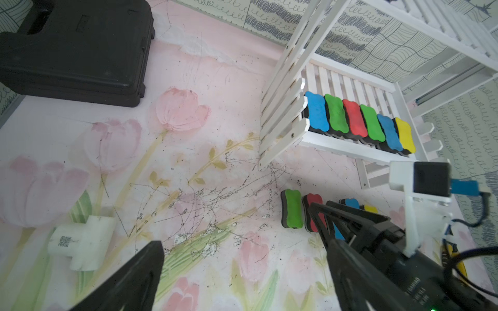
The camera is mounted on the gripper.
Left/right offset of the green eraser located at (292, 208) with respect to the end effector?
Options: right by 3.7 in | left by 3.7 in
right by 3.7 in
At what distance from the camera does the green eraser located at (292, 208) appear?
Options: 13.7 in | 33.4 in | 21.4 in
13.7 in
How far away along the pointing direction is the black case located at (75, 51) from the gripper fingertips?
Options: 18.7 in | 5.8 in | 3.2 in | 10.4 in
10.4 in
Looking at the image, does the QR label located at (65, 241) sit to the right of the end effector?
Options: No | Yes
No
